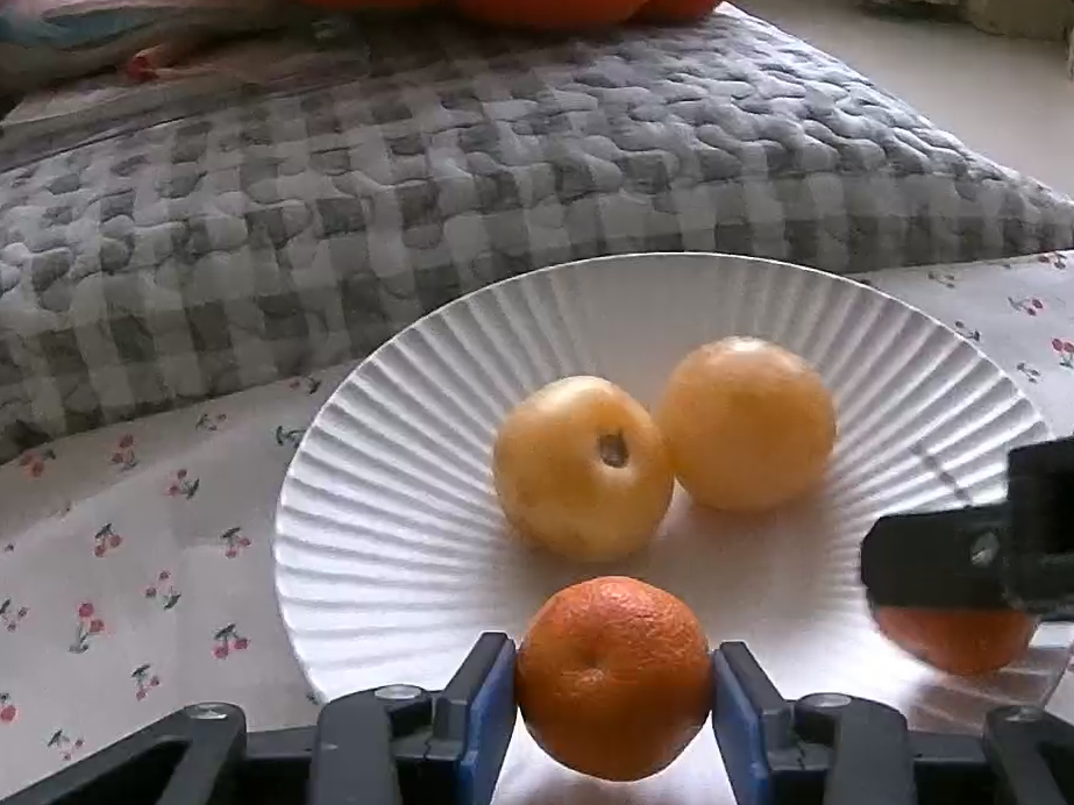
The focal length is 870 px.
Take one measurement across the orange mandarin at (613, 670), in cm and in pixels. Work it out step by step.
True size ≈ 3.4 cm
Opposite edges: (613, 576), (613, 782)
Apparent size = 782 - 576 = 206 px
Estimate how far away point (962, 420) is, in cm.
24.5
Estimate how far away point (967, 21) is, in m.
2.04
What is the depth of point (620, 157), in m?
0.34
